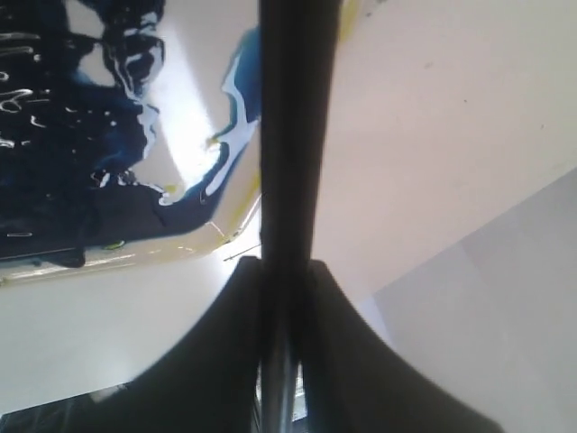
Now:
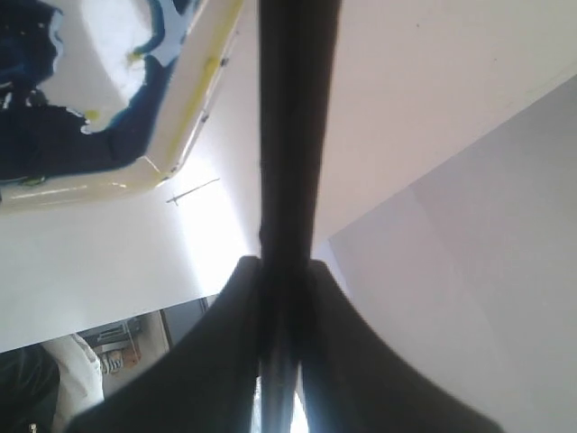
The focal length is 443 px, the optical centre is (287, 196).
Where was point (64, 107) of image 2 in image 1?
[147, 184]
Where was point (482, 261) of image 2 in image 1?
[541, 324]
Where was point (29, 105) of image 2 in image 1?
[121, 183]
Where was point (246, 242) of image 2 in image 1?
hidden
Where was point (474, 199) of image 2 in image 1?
[529, 259]
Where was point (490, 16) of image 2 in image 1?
[539, 90]
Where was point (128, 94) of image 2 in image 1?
[203, 171]
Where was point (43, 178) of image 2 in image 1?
[122, 242]
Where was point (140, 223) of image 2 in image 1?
[198, 281]
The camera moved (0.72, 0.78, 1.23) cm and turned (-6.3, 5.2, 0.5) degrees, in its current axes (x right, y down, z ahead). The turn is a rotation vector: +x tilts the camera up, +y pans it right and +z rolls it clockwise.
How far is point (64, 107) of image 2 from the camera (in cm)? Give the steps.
Match in image 1: (147, 184)
Lens distortion: small
Without the rotation = (147, 184) rotated by (6.3, -5.2, -0.5) degrees = (99, 135)
Shift in x = 99 − 64 = 35 px
Pixels from centre = 99 − 287 = -188 px
Depth = (focal length × move right − pixels from centre × move ahead) / shift = (443 × 0.72 − (-188) × 1.23) / 35 = (318.96 − (-231.24)) / 35 = 550.2 / 35 = 15.7 cm
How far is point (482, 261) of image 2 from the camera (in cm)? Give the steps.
Match in image 1: (541, 324)
Lens distortion: small
Without the rotation = (541, 324) rotated by (6.3, -5.2, -0.5) degrees = (486, 266)
Shift in y = 266 − 261 = 5 px, too small to triangulate
Estimated depth ≈ 48.1 cm
